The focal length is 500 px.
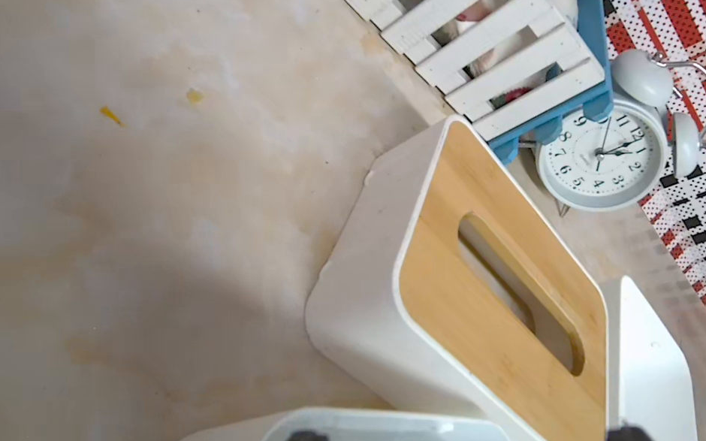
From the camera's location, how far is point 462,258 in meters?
0.230

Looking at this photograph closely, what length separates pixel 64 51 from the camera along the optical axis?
0.204 meters

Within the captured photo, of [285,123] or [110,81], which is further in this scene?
[285,123]

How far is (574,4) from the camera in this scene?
0.347 metres

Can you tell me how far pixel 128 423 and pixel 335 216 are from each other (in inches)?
4.64

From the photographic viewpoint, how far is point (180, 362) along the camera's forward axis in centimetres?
20.1

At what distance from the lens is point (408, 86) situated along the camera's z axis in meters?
0.338

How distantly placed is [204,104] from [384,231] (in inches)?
3.67

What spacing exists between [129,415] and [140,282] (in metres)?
0.040

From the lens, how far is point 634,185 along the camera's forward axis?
38.5cm

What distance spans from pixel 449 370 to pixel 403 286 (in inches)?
1.58

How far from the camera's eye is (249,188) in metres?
0.238

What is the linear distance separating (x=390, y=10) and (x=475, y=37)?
56mm

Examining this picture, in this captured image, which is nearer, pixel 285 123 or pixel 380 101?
pixel 285 123

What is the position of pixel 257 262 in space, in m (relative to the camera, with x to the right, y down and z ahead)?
(-0.037, 0.016, 0.231)

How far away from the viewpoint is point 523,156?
0.421m

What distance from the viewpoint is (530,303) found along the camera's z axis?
27.0 centimetres

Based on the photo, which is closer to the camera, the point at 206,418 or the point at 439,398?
the point at 206,418

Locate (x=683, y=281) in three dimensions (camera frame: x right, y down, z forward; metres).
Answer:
(0.464, 0.083, 0.641)

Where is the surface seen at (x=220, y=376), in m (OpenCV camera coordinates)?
(-0.046, 0.053, 0.208)

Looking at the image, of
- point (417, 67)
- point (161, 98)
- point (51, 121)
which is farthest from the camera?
point (417, 67)

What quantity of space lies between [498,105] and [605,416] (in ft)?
0.665

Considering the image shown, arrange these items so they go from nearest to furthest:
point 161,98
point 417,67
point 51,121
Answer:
point 51,121
point 161,98
point 417,67
